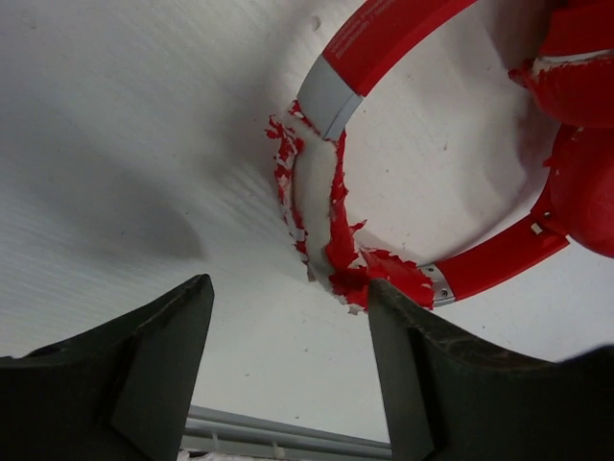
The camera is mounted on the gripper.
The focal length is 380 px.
**Are my fingertips within 5.7 cm of the headband seen at (384, 38)? (Y/N)**
N

